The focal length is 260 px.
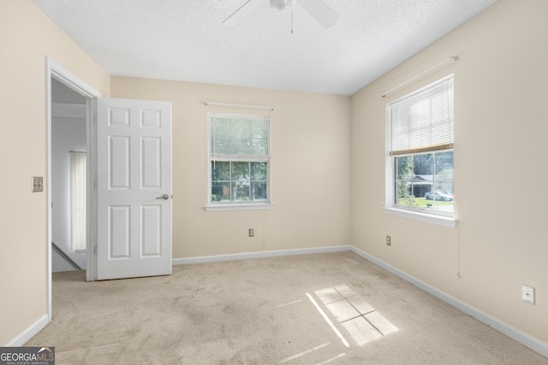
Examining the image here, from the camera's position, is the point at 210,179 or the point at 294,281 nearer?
the point at 294,281

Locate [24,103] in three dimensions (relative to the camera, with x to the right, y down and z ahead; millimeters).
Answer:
(-1808, -577, 1863)

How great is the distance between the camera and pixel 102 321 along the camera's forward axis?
6.86ft

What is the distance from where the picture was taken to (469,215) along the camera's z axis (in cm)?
221

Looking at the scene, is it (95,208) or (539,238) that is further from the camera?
(95,208)

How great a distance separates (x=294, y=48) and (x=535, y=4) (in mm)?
1809

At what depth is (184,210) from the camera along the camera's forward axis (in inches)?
139

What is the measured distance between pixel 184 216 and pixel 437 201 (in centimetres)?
305

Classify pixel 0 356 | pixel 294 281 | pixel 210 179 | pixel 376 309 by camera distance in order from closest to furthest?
pixel 0 356, pixel 376 309, pixel 294 281, pixel 210 179

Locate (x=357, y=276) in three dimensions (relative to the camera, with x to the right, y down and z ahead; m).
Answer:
(0.99, 1.11, 3.04)

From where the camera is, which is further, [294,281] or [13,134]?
[294,281]

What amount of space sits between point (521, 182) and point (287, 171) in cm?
260

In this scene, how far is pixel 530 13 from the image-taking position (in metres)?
1.77

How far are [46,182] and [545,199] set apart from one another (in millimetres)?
3650

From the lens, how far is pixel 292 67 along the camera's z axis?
10.1ft

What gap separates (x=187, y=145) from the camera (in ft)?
11.6

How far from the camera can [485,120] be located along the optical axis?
2.06 metres

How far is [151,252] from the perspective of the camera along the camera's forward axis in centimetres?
310

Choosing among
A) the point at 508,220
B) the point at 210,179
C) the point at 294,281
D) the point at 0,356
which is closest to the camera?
the point at 0,356

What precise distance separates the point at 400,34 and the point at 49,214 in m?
3.47

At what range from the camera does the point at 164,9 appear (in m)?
2.05

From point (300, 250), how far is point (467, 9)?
3.29 m

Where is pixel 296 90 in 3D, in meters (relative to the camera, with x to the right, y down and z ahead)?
(0.34, -1.39, 3.88)
